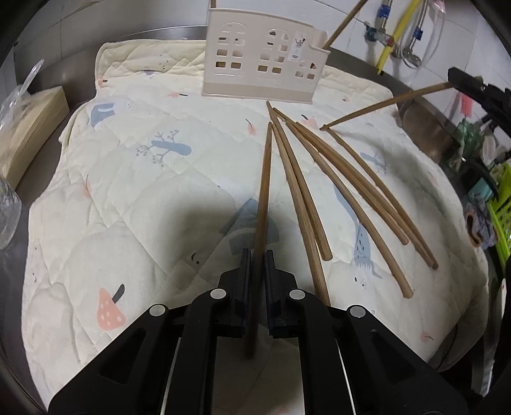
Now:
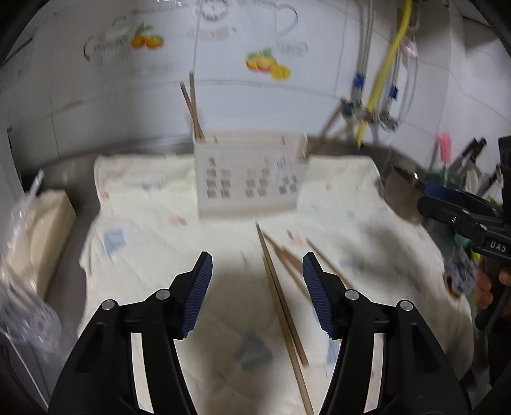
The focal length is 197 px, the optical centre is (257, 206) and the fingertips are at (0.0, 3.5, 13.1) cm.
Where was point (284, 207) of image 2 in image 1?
[299, 97]
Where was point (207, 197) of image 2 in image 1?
[215, 67]
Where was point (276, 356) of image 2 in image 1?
[284, 233]
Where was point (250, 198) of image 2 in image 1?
[263, 73]
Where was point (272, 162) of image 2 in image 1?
[291, 39]
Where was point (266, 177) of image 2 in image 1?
[283, 55]
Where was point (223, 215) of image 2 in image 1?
[230, 93]
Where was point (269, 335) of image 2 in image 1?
[276, 205]
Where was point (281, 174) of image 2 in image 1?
[299, 55]
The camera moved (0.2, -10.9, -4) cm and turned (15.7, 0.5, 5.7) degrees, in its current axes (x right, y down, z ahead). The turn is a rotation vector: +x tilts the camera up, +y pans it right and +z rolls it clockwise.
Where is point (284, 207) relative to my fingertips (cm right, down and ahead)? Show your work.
In image 1: (299, 97)
Lens distortion: too large to triangulate
Estimated depth ≈ 37.0 cm
Right of the camera = (x - centre x) · depth / focal length = (284 - 257) · 37.0 / 197 = 5.1 cm
Down from the camera = (y - centre y) · depth / focal length = (207 - 206) · 37.0 / 197 = 0.2 cm
Offset = (right, down, depth) - fingertips = (5.1, 0.2, 37.0) - (0.0, 3.5, 13.1) = (5.1, -3.3, 23.9) cm
Is that point where the fingertips would close? no
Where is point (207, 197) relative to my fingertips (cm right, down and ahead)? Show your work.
In image 1: (215, 67)
Lens distortion: too large to triangulate
Estimated depth ≈ 31.2 cm
Right of the camera ≈ -8.1 cm
Down from the camera ≈ -1.4 cm
Offset = (right, down, depth) - fingertips = (-8.1, -1.4, 31.2) - (0.0, 3.5, 13.1) = (-8.1, -4.9, 18.1) cm
Is that point where the fingertips would close? no
